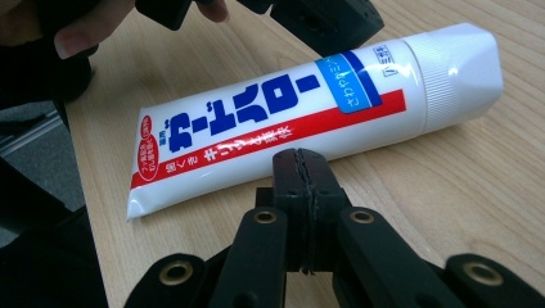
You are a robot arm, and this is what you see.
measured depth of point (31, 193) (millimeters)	322
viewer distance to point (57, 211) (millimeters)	348
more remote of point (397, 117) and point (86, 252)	point (86, 252)
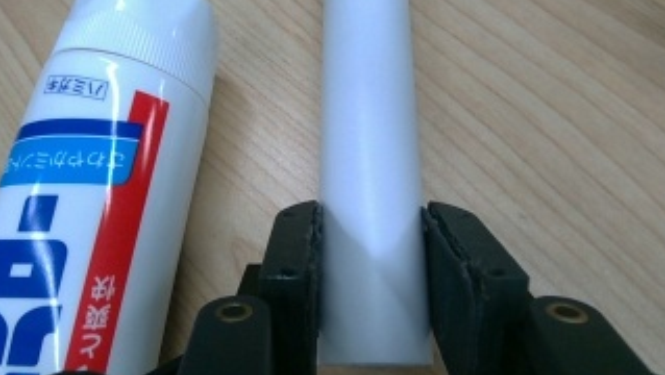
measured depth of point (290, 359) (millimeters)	73
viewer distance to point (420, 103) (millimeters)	134
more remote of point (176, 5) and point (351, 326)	point (176, 5)
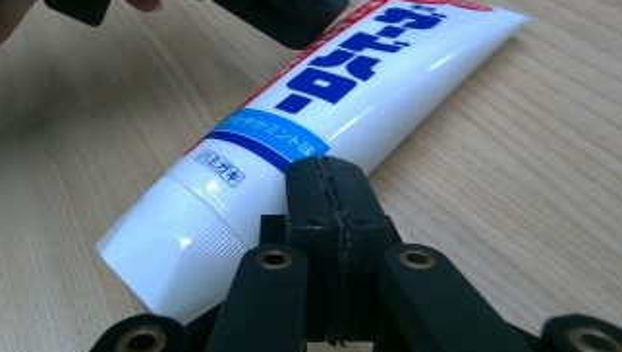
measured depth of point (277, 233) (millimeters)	83
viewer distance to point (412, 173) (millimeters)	137
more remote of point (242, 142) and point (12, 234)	point (12, 234)
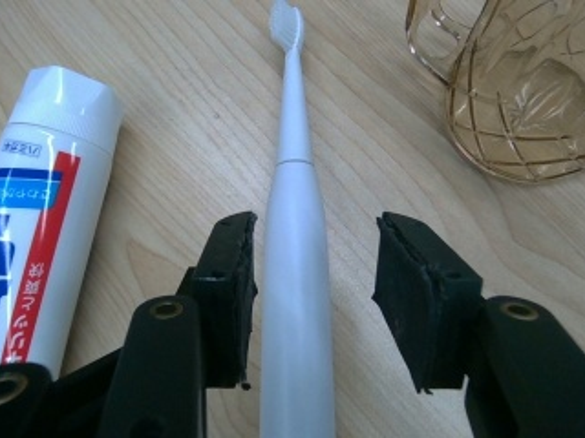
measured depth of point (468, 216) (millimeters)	165
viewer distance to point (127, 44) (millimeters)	194
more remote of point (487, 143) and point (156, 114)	point (156, 114)
